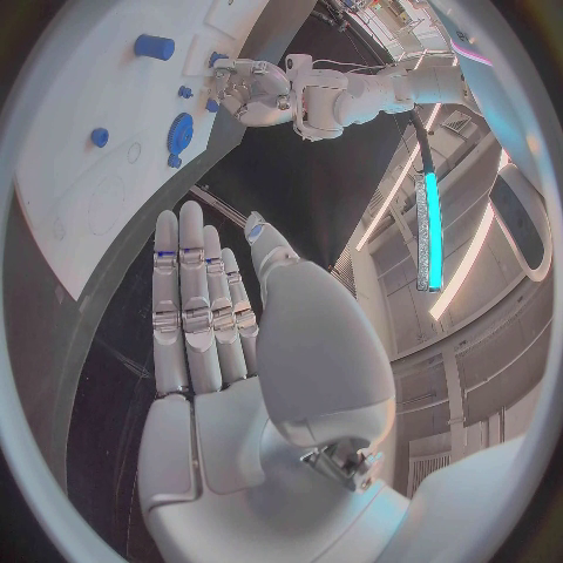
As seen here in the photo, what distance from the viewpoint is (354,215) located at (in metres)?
1.284

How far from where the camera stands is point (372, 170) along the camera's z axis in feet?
3.545

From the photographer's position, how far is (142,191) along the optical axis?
0.608ft

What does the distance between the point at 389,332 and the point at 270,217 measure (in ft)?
8.347

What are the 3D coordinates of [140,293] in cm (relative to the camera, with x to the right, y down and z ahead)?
(-67.2, 5.2, 60.9)

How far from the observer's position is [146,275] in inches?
26.03

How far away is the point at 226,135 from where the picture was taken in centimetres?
44.0

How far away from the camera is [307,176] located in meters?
1.081

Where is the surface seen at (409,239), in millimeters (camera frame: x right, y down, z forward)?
(2080, -509, 1928)

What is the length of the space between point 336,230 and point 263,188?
0.705 metres

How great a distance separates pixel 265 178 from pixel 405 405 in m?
3.089

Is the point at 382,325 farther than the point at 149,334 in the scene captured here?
Yes

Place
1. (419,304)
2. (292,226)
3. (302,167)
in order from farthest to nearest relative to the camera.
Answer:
(419,304) > (292,226) > (302,167)

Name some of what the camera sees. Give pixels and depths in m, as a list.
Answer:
- blue disc (178,131): 0.181 m

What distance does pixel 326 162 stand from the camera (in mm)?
1031

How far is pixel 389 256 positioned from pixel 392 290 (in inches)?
20.70

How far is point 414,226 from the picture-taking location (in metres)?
2.198

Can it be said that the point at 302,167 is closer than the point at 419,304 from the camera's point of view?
Yes
